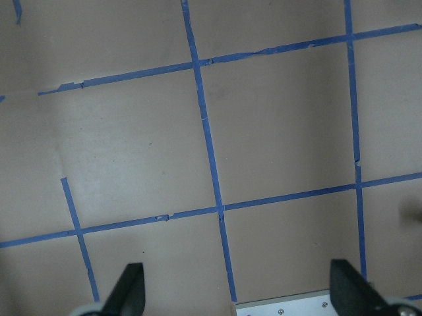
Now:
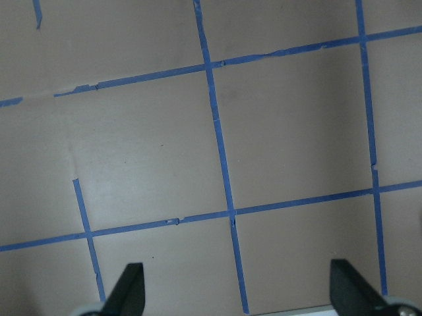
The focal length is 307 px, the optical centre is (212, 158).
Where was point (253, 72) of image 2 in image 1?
[241, 70]
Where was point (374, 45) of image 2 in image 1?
[361, 44]
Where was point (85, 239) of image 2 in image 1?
[75, 236]
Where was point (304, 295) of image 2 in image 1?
[289, 284]
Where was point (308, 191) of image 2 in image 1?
[294, 187]
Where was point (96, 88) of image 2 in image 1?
[82, 86]
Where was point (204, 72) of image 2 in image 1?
[191, 70]
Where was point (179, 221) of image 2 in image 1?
[169, 217]
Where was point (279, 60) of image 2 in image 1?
[268, 58]
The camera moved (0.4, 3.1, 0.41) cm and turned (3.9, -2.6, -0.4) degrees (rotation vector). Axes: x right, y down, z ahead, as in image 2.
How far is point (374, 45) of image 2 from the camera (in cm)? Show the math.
Match in image 1: (361, 44)
Lens distortion: small
Without the rotation = (361, 44) rotated by (-3.9, 2.6, 0.4) degrees = (376, 66)
Parallax in y = 66 - 45 = 21 px
Pixels from centre = 66 - 158 = -92 px
Depth = (focal length × move down - pixels from centre × move ahead) / parallax = (307 × 3.1 - (-92) × 0.41) / 21 = (951.7 - (-37.72)) / 21 = 989.42 / 21 = 47.1 cm
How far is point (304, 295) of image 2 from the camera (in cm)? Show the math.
Match in image 1: (289, 284)
Lens distortion: small
Without the rotation = (289, 284) rotated by (-3.9, 2.6, 0.4) degrees = (306, 312)
Parallax in y = 312 - 295 = 17 px
Pixels from centre = 312 - 158 = 154 px
Depth = (focal length × move down - pixels from centre × move ahead) / parallax = (307 × 3.1 - 154 × 0.41) / 17 = (951.7 - 63.14) / 17 = 888.56 / 17 = 52.3 cm
